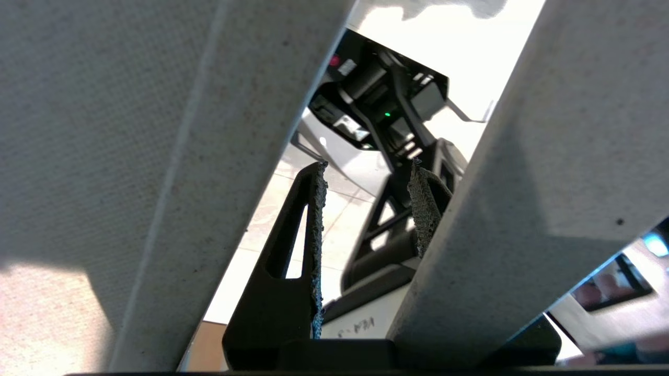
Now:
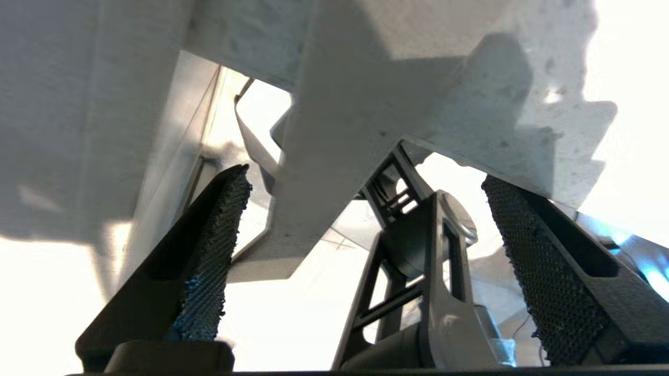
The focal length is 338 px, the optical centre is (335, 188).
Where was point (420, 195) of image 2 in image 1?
[424, 142]
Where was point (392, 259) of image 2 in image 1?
[397, 195]
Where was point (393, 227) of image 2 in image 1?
[399, 171]
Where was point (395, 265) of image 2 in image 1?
[400, 201]
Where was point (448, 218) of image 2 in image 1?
[446, 159]
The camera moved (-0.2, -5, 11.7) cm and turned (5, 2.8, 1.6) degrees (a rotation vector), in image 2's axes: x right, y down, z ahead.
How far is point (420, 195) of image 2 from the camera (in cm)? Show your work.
In image 1: (424, 142)
Lens distortion: small
Without the rotation = (424, 142) rotated by (-5, -2.8, -1.6) degrees = (405, 170)
Disparity in y = 170 - 195 = -25 px
Pixels from centre = 170 - 188 = -18 px
Depth = (focal length * move down - pixels from centre * move ahead) / disparity = (338 * (-5) - (-18) * 11.7) / (-25) = (-1690 - (-210.6)) / (-25) = -1479.4 / (-25) = 59.2 cm
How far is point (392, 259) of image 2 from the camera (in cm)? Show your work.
In image 1: (397, 195)
Lens distortion: small
Without the rotation = (397, 195) rotated by (-5, -2.8, -1.6) degrees = (381, 223)
Disparity in y = 223 - 259 = -36 px
Pixels from centre = 223 - 188 = 35 px
Depth = (focal length * move down - pixels from centre * move ahead) / disparity = (338 * (-5) - 35 * 11.7) / (-36) = (-1690 - 409.5) / (-36) = -2099.5 / (-36) = 58.3 cm
